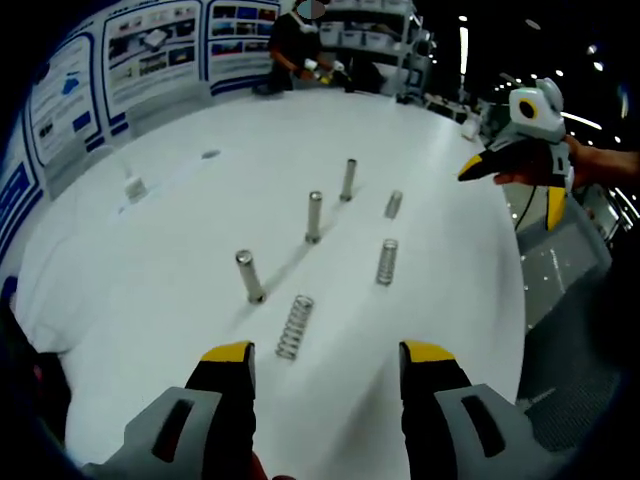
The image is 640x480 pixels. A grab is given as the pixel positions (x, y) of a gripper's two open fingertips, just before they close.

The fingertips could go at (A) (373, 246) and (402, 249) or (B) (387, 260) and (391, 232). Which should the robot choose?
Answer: A

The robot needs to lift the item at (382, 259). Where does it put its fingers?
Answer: [[370, 242], [408, 255]]

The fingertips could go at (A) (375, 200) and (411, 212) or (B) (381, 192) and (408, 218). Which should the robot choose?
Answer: A

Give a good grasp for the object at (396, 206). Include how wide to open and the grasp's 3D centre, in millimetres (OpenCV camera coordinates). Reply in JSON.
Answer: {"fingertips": [[374, 196], [414, 213]], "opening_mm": 62, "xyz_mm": [99, -57, 282]}

